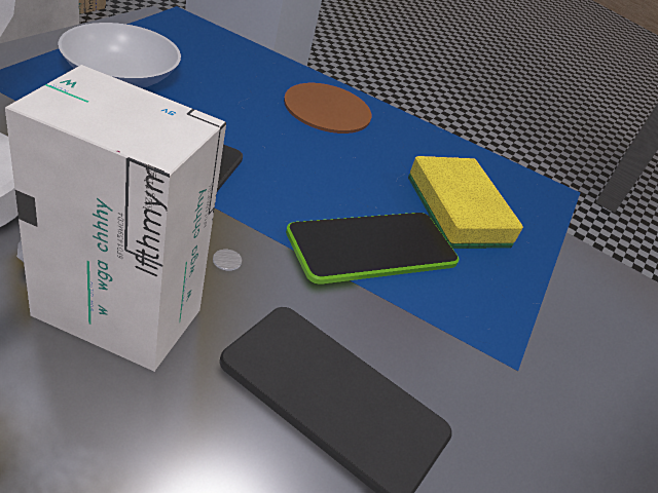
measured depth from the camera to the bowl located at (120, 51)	27.6 in
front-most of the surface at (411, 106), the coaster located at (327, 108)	the coaster located at (327, 108)
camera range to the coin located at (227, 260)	19.8 in
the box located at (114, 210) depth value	13.2 in
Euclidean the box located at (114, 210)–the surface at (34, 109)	2.5 in
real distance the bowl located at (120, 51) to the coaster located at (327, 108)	9.5 in
